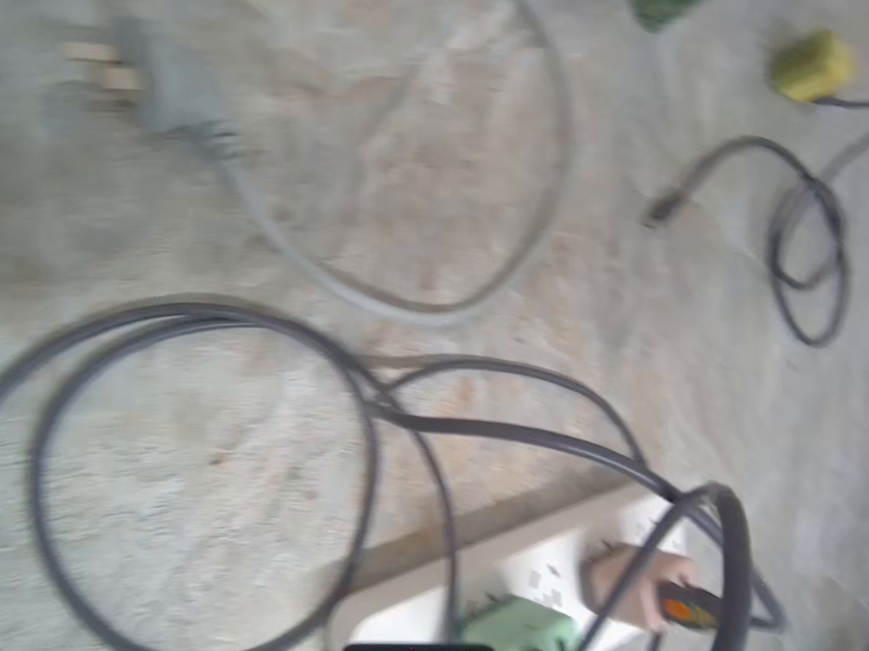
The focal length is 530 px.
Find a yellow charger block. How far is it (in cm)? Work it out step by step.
Location: (807, 67)
Opposite edges: (799, 39), (826, 96)
Span in pixels = sqrt((826 - 799)**2 + (96 - 39)**2) = 63 px
True span ~ 4.7 cm
Distance from the camera = focal length * true span / span in pixels = 530 * 4.7 / 63 = 39.5 cm
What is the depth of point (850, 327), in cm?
48.9
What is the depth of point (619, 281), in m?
0.342
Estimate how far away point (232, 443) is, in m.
0.228
